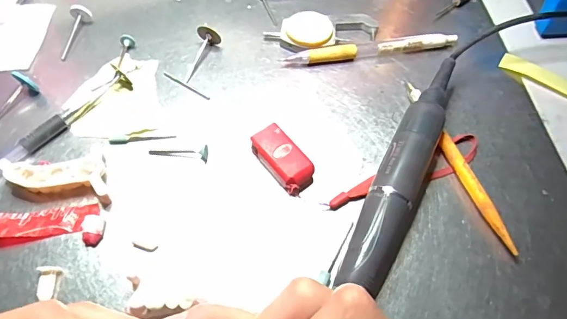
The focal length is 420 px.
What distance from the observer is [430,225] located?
260mm

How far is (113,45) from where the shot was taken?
0.338 meters

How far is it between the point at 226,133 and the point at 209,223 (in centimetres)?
6.6

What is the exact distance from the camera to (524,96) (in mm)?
322

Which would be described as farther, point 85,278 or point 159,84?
point 159,84

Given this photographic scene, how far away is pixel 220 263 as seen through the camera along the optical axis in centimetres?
24.8

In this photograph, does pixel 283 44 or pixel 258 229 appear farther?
pixel 283 44

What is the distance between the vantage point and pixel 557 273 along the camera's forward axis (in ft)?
0.811

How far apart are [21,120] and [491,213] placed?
326mm

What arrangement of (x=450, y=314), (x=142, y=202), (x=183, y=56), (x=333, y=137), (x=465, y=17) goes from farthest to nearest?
(x=465, y=17) > (x=183, y=56) > (x=333, y=137) > (x=142, y=202) > (x=450, y=314)

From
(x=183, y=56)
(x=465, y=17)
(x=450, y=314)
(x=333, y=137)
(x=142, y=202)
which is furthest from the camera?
(x=465, y=17)

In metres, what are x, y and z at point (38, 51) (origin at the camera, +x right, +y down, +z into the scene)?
(-0.196, -0.086, 0.332)

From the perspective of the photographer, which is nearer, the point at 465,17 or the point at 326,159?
the point at 326,159

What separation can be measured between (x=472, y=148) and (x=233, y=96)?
0.174 metres

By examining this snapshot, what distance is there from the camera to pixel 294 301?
0.521 feet

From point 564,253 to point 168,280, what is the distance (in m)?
0.239

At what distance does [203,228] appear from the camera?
0.853 feet

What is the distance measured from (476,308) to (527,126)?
14.8 cm

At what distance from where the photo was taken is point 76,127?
290 mm

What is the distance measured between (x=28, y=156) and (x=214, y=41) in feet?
0.509

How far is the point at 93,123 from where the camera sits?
29.0 centimetres

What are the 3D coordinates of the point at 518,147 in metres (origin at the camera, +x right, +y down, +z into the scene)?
(0.167, -0.008, 0.295)

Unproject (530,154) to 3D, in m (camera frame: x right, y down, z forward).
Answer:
(0.174, -0.003, 0.293)
